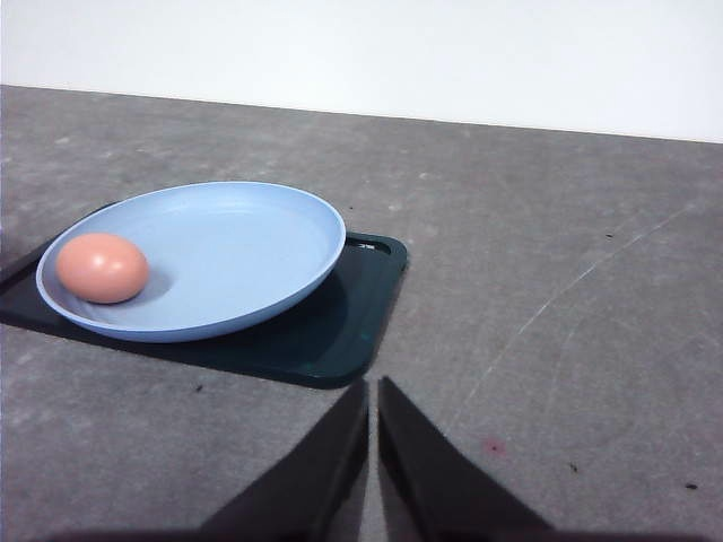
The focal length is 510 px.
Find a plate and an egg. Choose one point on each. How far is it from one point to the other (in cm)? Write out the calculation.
Plate: pixel (237, 251), depth ≈ 38.2 cm
Egg: pixel (102, 268), depth ≈ 30.7 cm
Offset across the image ≈ 6.2 cm
Depth offset = 38.2 − 30.7 = 7.5 cm
Distance = √(offset across the image² + depth offset²) = √(6.2² + 7.5²) = 9.7 cm
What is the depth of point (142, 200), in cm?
41.0
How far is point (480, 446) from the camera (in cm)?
25.5
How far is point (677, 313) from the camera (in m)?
0.351
